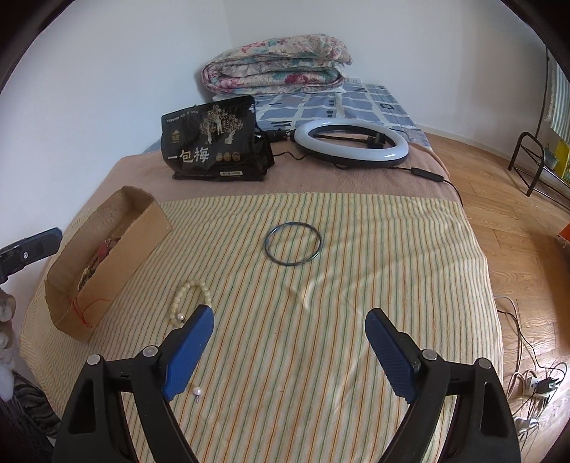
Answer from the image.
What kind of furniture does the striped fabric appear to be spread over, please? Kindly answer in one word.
Bed
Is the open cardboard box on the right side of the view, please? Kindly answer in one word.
No
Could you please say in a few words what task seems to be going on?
Sorting small accessories
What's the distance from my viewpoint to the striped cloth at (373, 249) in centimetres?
~25 centimetres.
